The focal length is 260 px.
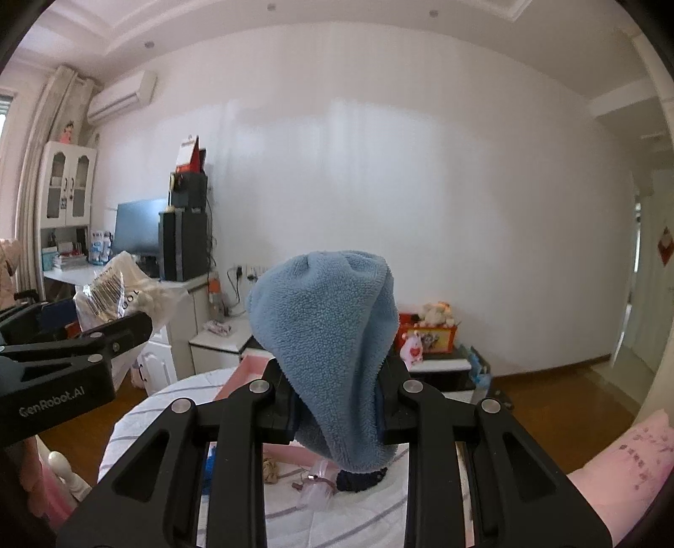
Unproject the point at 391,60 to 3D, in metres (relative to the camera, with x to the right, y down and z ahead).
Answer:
(0.380, -1.436, 1.283)

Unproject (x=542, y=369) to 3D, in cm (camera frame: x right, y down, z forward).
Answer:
(179.1, 81.7, 160.1)

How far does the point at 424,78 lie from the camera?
1.297m

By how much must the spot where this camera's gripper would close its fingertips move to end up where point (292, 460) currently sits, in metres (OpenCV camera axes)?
(-0.063, 0.230, 0.173)

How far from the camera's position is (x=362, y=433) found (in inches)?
3.11

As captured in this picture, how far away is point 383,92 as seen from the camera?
4.364 feet

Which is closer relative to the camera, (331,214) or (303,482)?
(303,482)

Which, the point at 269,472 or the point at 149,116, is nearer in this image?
the point at 269,472

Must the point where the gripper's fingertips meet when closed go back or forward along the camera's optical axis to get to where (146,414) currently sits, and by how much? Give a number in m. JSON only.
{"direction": "forward", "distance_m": 0.185}

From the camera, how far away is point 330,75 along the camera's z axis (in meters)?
1.318

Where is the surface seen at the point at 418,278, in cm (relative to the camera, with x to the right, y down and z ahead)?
(49.8, 2.2, 150.3)

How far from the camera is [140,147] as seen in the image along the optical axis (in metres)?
1.420

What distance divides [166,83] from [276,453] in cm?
243.6

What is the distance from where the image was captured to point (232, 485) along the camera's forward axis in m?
0.041

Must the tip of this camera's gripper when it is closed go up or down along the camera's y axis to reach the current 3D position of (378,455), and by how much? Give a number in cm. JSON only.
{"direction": "down", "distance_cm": 3.0}

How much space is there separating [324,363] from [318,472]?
0.968ft

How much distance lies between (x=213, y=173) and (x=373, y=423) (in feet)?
5.621

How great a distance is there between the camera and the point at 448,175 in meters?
1.403

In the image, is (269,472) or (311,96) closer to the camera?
(269,472)

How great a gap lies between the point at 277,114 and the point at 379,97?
647 mm

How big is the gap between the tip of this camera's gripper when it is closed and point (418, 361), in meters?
1.273

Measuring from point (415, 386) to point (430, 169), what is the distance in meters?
1.580

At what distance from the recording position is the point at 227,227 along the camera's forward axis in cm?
148.4

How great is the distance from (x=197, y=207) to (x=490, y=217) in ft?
5.892

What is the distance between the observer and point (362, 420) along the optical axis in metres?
0.080
